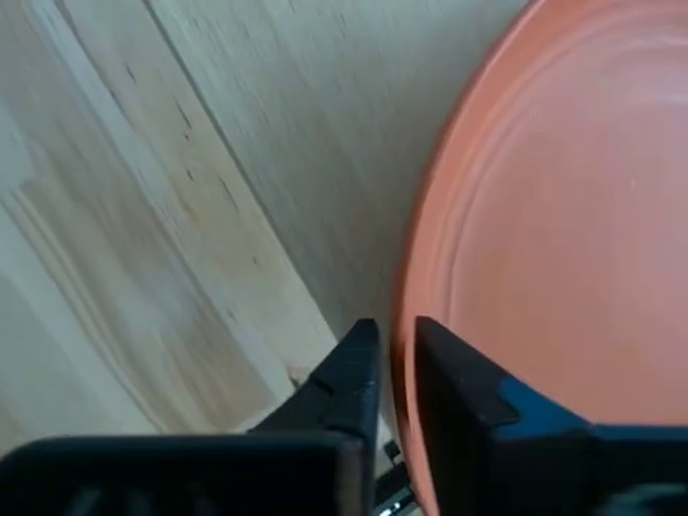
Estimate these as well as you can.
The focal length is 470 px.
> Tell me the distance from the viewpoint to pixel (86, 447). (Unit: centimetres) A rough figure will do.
Roughly 3 centimetres from the viewpoint.
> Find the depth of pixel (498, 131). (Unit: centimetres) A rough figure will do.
I'd estimate 13 centimetres.
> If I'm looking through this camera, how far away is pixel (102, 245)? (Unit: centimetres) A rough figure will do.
Around 24 centimetres.
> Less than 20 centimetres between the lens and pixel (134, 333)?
nope
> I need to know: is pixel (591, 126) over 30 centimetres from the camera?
nope
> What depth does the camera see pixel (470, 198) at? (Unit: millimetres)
It's 128 millimetres away.
